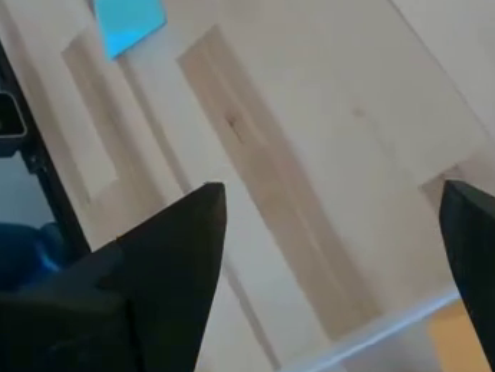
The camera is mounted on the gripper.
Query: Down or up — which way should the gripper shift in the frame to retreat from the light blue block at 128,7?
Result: Down
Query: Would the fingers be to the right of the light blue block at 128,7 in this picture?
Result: Yes
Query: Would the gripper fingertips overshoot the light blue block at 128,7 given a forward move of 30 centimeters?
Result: Yes
